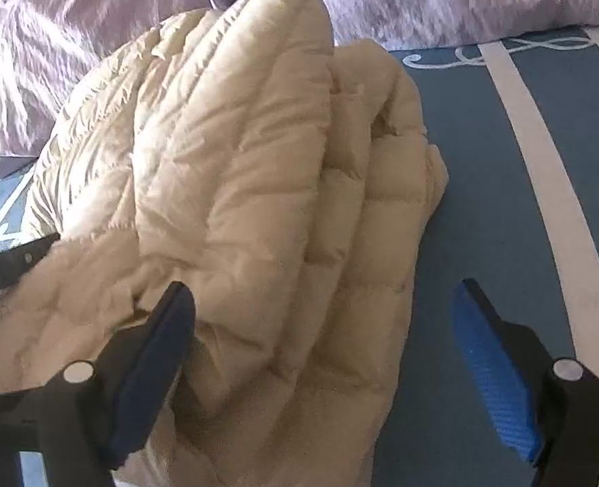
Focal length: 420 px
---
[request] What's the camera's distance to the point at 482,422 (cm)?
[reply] Roughly 17.3 centimeters
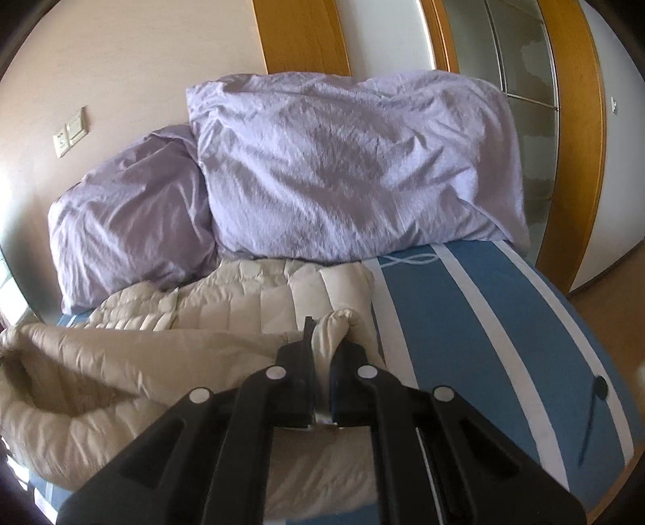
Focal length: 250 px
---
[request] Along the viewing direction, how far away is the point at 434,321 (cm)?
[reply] Roughly 27.8 centimeters
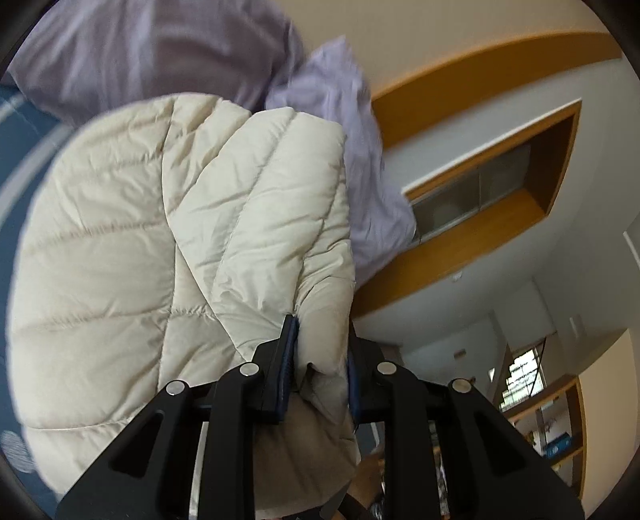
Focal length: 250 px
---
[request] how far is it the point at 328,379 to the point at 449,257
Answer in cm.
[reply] Roughly 161.7 centimeters
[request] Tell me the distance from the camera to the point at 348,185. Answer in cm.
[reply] Roughly 47.6 centimeters
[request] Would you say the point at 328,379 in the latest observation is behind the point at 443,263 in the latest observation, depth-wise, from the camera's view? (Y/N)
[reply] N
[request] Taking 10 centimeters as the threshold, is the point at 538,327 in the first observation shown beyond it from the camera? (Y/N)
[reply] Y
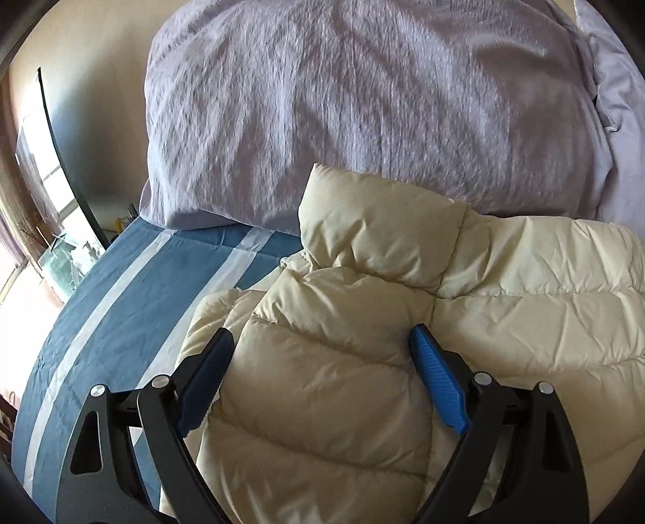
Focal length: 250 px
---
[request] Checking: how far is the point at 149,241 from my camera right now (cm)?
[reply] Roughly 26.2 centimeters
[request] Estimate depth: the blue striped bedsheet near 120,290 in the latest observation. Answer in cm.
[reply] Roughly 20.8 centimeters
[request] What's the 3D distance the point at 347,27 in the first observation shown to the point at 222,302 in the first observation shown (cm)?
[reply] Roughly 36.6 centimeters
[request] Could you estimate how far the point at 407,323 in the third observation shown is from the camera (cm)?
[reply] Roughly 218.5 centimeters
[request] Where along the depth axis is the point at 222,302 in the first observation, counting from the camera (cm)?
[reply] Roughly 12.0 centimeters
